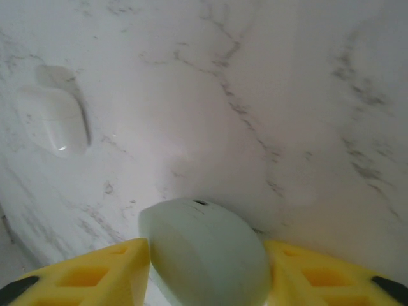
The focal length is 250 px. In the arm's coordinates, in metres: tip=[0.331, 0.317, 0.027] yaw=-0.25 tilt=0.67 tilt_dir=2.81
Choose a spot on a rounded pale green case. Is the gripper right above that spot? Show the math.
Rounded pale green case: at (201, 229)
Going straight down, the gripper lands at: (205, 250)
Gap right in the image ≈ 0.003 m
Gap up in the image ≈ 0.014 m
Image right, in the arm's axes = (cos(yaw), sin(yaw)) = (cos(-0.25), sin(-0.25)) = (0.969, -0.247)
Image up, in the arm's axes = (-sin(yaw), cos(yaw)) = (0.247, 0.969)
Move = gap right · image right + gap up · image up = 0.003 · (0.969, -0.247) + 0.014 · (0.247, 0.969) = (0.006, 0.013) m
New position = tip + move = (0.331, 0.317) + (0.006, 0.013) = (0.337, 0.330) m
Distance to move = √(0.006² + 0.013²) = 0.014 m
Lined up (within 0.02 m)? 0.014 < 0.02, so yes
